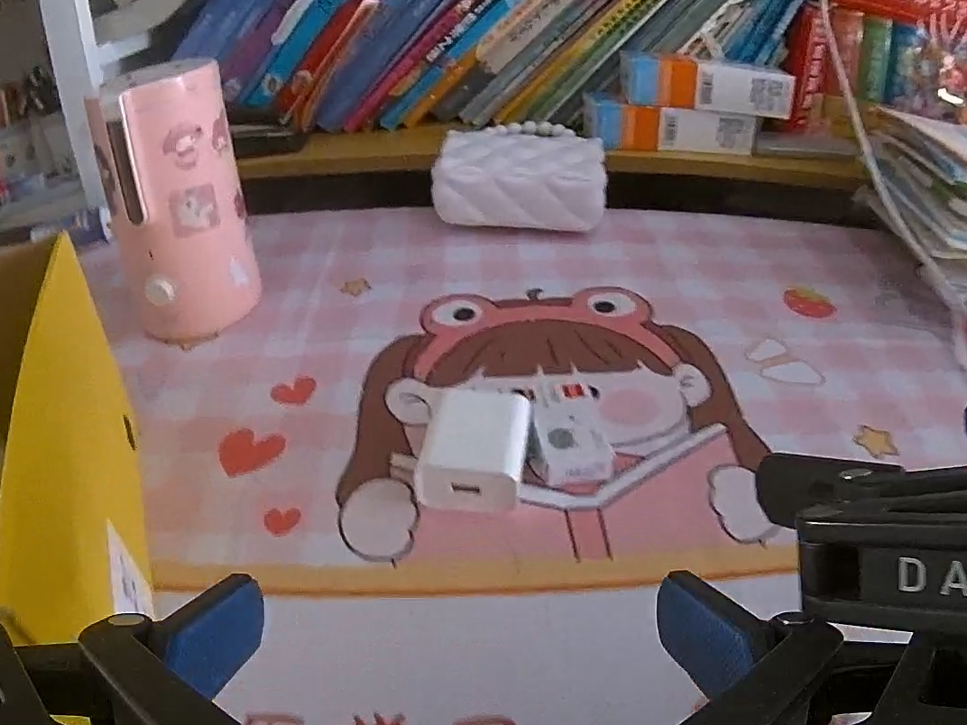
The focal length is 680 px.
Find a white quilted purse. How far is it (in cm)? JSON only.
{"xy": [492, 177], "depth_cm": 44.1}
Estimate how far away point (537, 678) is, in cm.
22.1
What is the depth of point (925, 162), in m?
0.370
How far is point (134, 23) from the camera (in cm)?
45.7
